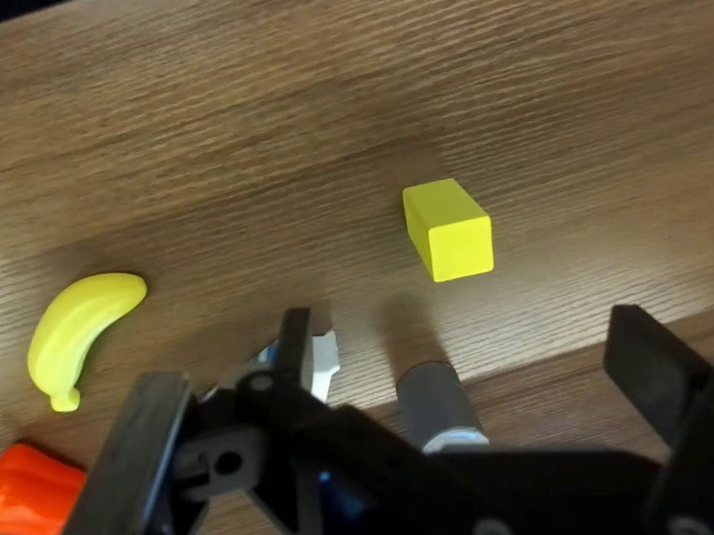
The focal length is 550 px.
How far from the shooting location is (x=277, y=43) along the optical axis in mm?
258

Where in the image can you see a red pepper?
[30, 490]

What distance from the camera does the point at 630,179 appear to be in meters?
0.310

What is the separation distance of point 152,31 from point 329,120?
3.52 inches

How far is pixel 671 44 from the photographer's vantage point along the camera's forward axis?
27.7cm

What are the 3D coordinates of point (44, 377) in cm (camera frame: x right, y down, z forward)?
(-17.0, 6.0, 30.0)

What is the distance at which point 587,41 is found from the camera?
273 millimetres

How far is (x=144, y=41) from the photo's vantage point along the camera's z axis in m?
0.252

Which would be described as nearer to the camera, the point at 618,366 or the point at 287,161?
the point at 618,366

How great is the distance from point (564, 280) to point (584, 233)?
0.032 metres

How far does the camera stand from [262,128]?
0.275 meters

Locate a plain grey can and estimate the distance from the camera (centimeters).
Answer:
(439, 406), 32.0 centimeters

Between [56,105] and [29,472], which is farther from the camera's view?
[29,472]

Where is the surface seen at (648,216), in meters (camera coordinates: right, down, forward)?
(0.173, -0.030, 0.321)

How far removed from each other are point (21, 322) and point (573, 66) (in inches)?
12.92

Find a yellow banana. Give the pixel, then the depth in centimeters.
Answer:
(79, 330), 29.2 centimeters

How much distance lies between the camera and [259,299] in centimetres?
31.8

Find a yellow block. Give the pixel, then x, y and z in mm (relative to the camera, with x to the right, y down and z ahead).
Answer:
[451, 230], at (42, -16, 241)

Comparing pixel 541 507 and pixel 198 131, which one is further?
pixel 198 131

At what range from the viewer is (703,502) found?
7.3cm

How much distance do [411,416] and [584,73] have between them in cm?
21.3
